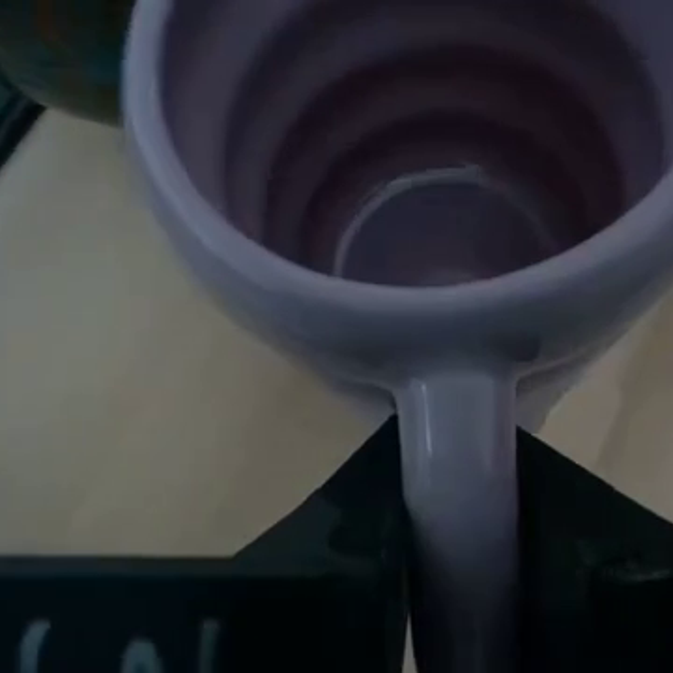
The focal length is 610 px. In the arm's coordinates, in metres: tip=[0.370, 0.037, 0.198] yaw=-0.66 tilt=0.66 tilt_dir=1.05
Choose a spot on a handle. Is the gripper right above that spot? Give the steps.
Handle: at (457, 400)
Spot straight below the gripper: (456, 447)
Gap right in the picture ≈ 0.000 m
Gap up in the picture ≈ 0.001 m
Picture right, in the arm's axes = (cos(yaw), sin(yaw)) = (cos(-0.66), sin(-0.66)) = (0.790, -0.613)
Picture up, in the arm's axes = (-sin(yaw), cos(yaw)) = (0.613, 0.790)
Move = gap right × picture right + gap up × picture up = 0.000 × (0.790, -0.613) + 0.001 × (0.613, 0.790) = (0.001, 0.001) m
Goal = tip + move = (0.370, 0.037) + (0.001, 0.001) = (0.371, 0.038) m
Distance to move = √(0.001² + 0.001²) = 0.001 m
Lined up (within 0.02 m)? 0.001 < 0.02, so yes
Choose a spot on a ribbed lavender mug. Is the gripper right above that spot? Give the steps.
Ribbed lavender mug: at (443, 169)
Spot straight below the gripper: (456, 447)
Gap right in the picture ≈ -0.002 m
Gap up in the picture ≈ 0.072 m
Picture right, in the arm's axes = (cos(yaw), sin(yaw)) = (cos(-0.66), sin(-0.66)) = (0.790, -0.613)
Picture up, in the arm's axes = (-sin(yaw), cos(yaw)) = (0.613, 0.790)
Move = gap right × picture right + gap up × picture up = -0.002 × (0.790, -0.613) + 0.072 × (0.613, 0.790) = (0.043, 0.058) m
Goal = tip + move = (0.370, 0.037) + (0.043, 0.058) = (0.413, 0.095) m
Distance to move = √(0.043² + 0.058²) = 0.072 m
Lined up (within 0.02 m)? 0.072 ≥ 0.02, so no
